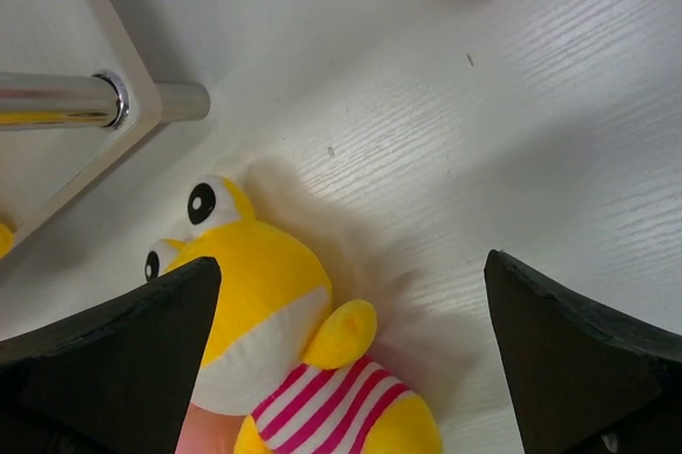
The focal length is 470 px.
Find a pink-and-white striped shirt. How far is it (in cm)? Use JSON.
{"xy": [316, 420], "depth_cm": 22.8}
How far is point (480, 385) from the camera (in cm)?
26.4
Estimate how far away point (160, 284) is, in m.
0.114
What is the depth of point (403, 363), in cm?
28.1
